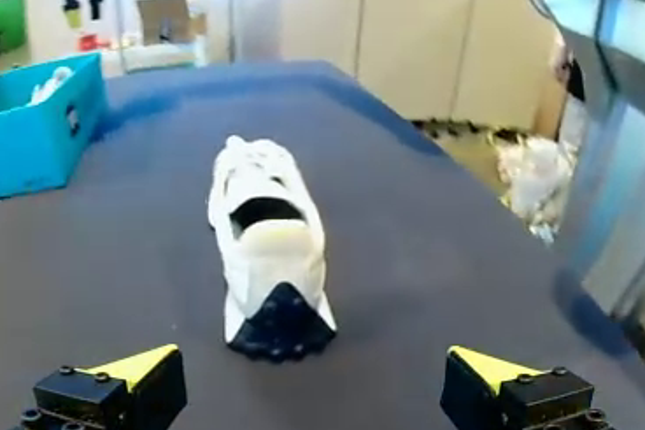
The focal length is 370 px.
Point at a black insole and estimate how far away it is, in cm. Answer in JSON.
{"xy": [255, 211], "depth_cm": 28.3}
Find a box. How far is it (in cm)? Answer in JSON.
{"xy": [21, 137], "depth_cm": 39.9}
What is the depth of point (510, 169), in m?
2.095
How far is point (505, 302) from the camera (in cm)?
35.2
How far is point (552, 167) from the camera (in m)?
1.910
